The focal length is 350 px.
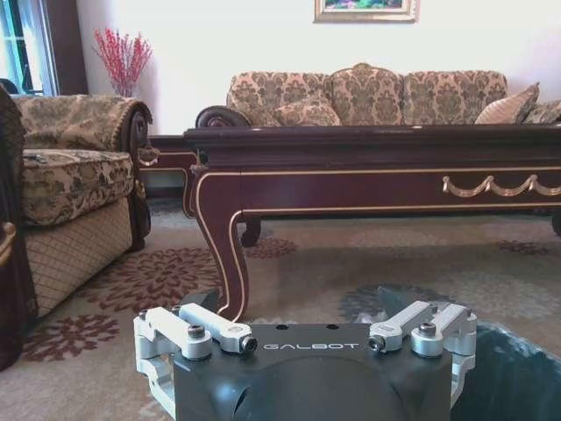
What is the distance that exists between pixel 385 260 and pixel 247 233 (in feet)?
1.991

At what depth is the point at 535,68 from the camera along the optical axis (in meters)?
2.750

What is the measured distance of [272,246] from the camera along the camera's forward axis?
1.592 metres

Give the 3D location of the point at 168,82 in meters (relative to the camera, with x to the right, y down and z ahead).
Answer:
(-0.901, -1.051, 2.726)

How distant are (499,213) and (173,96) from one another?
2.472m

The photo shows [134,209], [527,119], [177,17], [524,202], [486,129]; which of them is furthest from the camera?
[177,17]

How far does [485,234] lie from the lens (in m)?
1.705

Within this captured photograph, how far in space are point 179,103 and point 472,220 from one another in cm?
227.0

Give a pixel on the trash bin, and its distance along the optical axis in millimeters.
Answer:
[518, 378], 391 millimeters

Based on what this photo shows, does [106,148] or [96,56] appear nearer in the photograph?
[106,148]

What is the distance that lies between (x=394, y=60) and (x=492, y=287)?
2.187 metres

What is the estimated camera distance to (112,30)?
262.8 cm

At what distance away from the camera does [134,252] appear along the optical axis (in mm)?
1509

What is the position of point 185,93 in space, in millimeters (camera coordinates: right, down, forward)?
(-775, -974, 2749)

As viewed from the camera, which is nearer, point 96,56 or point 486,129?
point 486,129

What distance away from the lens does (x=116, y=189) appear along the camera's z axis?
1.164 m

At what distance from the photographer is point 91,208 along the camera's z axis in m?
1.034

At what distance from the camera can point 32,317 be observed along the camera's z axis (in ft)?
2.757
